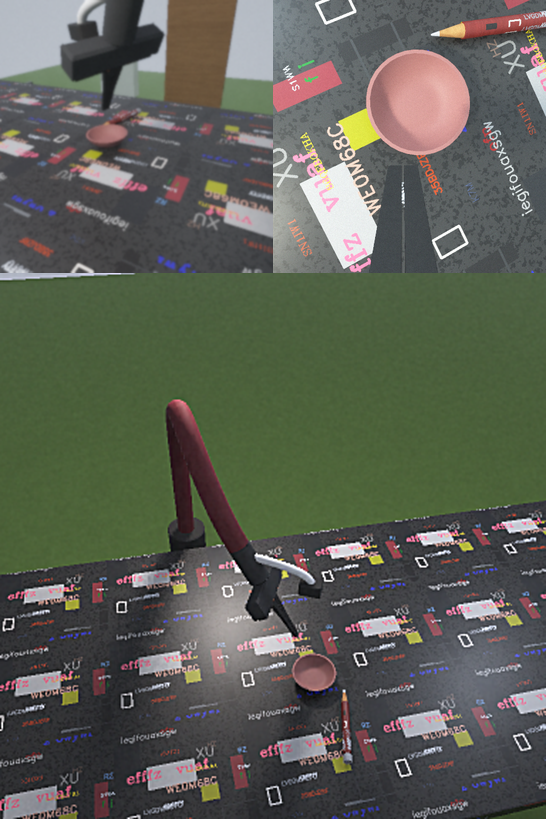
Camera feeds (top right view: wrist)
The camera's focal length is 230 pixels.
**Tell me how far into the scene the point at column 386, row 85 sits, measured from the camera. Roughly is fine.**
Its depth is about 8in.

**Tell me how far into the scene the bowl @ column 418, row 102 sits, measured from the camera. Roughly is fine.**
Its depth is about 8in.

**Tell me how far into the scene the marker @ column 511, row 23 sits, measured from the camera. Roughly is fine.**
Its depth is about 8in.

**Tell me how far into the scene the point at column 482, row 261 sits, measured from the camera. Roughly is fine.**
Its depth is about 9in.

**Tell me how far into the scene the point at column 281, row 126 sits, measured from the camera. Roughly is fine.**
Its depth is about 8in.

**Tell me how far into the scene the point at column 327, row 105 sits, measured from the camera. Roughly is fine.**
Its depth is about 8in.

